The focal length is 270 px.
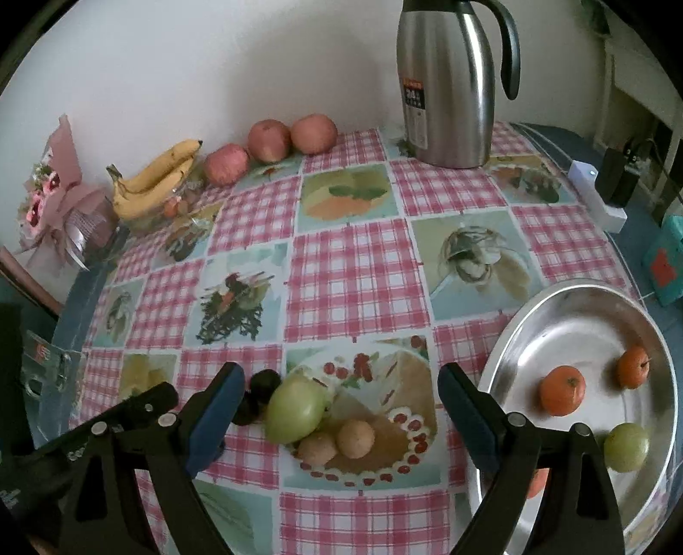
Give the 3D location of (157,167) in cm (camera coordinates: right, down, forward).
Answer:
(-32.5, -20.1, 35.6)

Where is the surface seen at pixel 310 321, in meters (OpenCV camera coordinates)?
(-0.026, 0.038, 0.221)

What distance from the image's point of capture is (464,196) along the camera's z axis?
0.872 ft

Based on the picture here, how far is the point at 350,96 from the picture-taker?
367 millimetres

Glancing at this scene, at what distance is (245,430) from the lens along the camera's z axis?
176 mm

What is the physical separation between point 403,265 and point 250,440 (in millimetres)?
199

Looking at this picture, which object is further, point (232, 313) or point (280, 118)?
point (280, 118)

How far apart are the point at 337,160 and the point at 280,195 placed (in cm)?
10.1

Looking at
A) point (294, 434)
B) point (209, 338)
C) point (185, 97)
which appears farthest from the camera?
point (185, 97)

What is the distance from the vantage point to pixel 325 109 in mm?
386

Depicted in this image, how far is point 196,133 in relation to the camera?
0.39 metres

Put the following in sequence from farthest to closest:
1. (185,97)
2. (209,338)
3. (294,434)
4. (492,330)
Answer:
(185,97)
(209,338)
(492,330)
(294,434)

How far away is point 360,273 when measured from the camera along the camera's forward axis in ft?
0.78

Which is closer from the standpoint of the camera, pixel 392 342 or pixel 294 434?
pixel 294 434

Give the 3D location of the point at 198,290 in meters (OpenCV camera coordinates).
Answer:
(-0.167, 0.014, 0.276)

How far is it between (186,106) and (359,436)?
54.3cm

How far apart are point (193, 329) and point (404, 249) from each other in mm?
232

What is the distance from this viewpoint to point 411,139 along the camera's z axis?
317 millimetres

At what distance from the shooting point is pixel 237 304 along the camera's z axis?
0.822ft

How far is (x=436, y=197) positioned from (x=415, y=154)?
0.328ft

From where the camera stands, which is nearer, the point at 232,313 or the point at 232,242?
the point at 232,313

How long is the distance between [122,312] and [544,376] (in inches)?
20.14

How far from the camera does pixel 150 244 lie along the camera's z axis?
367mm
